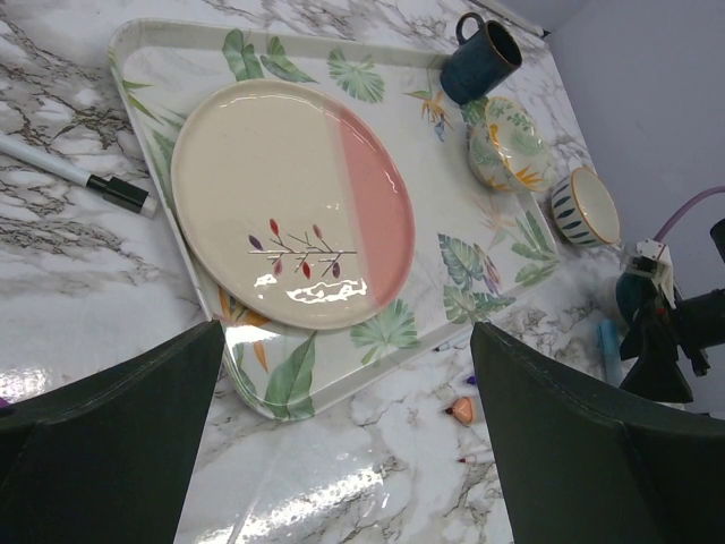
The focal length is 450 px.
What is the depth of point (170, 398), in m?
0.11
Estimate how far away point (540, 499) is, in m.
0.09
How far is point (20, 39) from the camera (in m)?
0.28
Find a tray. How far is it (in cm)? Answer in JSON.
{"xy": [136, 67], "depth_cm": 31.5}
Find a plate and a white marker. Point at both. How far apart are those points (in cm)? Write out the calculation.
Plate: at (289, 205), depth: about 34.3 cm
White marker: at (51, 159), depth: about 26.0 cm
Difference in the image plane: about 12.8 cm
Depth difference = 34.3 - 26.0 = 8.3 cm
Straight-line distance = sqrt(difference in the image plane^2 + depth difference^2) = sqrt(12.8^2 + 8.3^2) = 15.3 cm
